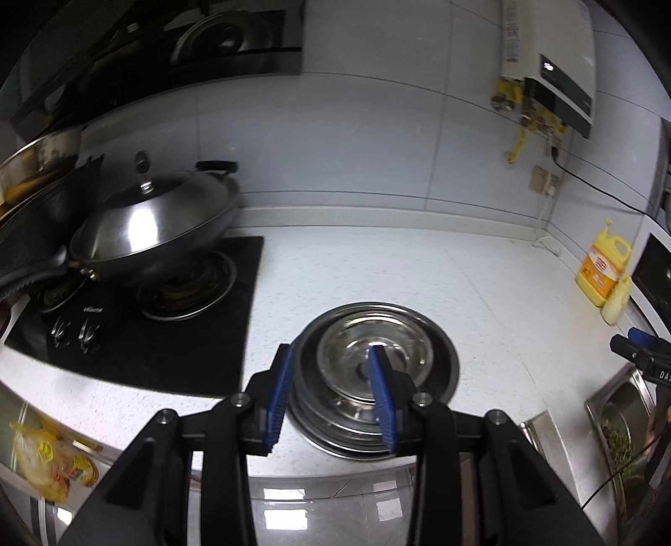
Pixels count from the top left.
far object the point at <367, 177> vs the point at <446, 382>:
the point at <367, 177>
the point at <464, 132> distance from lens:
51.9 cm
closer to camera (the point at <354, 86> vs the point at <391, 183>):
the point at <354, 86>
